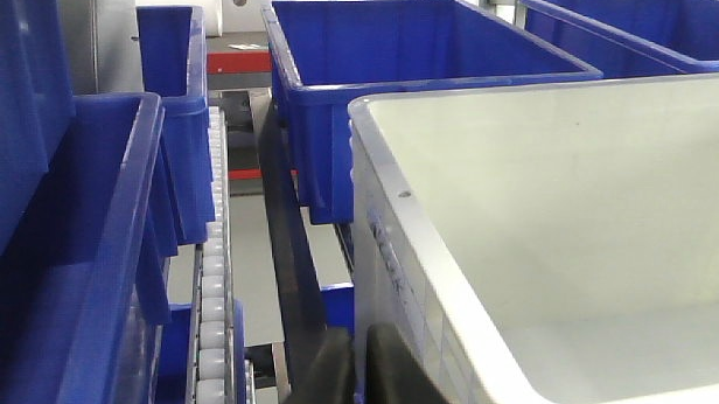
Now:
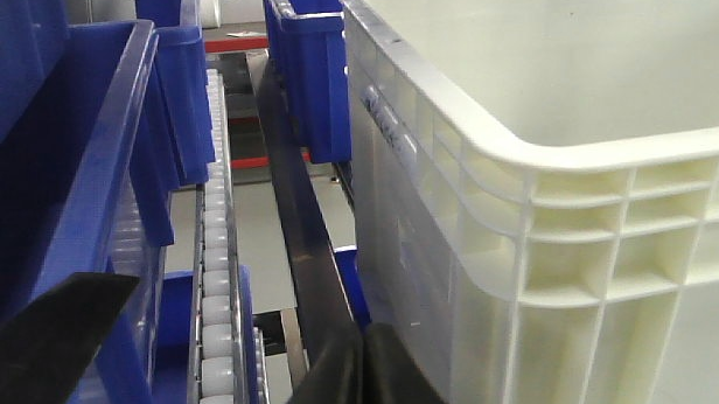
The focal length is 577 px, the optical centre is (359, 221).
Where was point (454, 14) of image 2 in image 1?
[463, 124]
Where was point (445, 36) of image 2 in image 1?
[452, 144]
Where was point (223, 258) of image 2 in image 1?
[218, 332]
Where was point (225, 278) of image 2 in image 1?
[219, 355]
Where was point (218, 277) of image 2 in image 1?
[212, 354]
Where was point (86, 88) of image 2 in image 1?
[88, 151]
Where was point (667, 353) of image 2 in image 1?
out of view
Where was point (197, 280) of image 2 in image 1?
[191, 358]
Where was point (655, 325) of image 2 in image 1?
out of view
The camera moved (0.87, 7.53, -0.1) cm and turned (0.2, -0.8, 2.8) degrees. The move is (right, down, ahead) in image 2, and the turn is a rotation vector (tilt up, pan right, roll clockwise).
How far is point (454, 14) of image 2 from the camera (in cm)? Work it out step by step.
Match in image 1: (463, 124)
Lens distortion: small
Without the rotation = (463, 124) rotated by (-0.2, 0.8, -2.8) degrees = (466, 121)
Parallax in y = 121 - 14 = 107 px
Pixels from centre = 121 - 221 = -100 px
Depth = (focal length · move down - pixels from centre · move ahead) / parallax = (577 · 7.53 - (-100) · (-0.1)) / 107 = (4344.81 - 10) / 107 = 4334.81 / 107 = 40.5 cm
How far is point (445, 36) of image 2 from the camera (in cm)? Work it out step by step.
Match in image 1: (452, 144)
Lens distortion: small
Without the rotation = (452, 144) rotated by (-0.2, 0.8, -2.8) degrees = (456, 141)
Parallax in y = 141 - 36 = 105 px
Pixels from centre = 141 - 221 = -80 px
Depth = (focal length · move down - pixels from centre · move ahead) / parallax = (577 · 7.53 - (-80) · (-0.1)) / 105 = (4344.81 - 8) / 105 = 4336.81 / 105 = 41.3 cm
